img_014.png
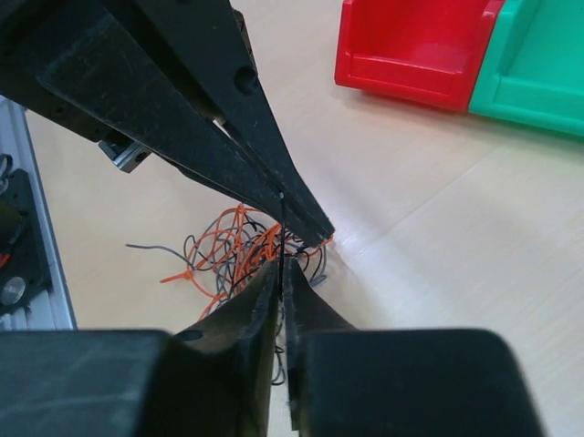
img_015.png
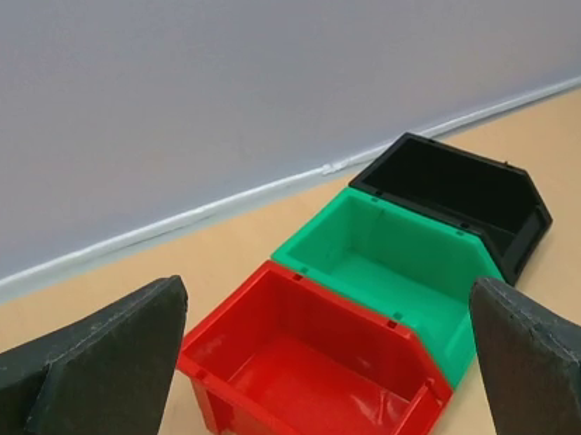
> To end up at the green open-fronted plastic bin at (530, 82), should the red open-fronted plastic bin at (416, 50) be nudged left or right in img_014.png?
right
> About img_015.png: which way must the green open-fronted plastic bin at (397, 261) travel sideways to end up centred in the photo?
left
